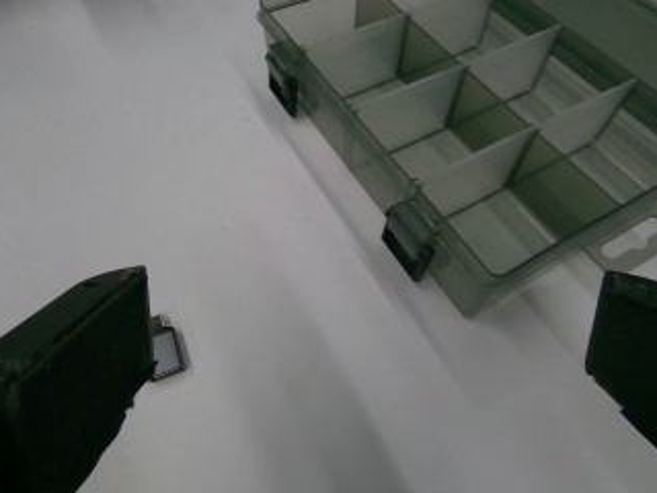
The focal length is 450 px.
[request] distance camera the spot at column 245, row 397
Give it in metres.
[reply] About 0.175 metres.
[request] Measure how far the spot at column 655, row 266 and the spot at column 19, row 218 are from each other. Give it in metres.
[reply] About 0.307 metres.
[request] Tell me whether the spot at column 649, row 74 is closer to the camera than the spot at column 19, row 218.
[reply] No.
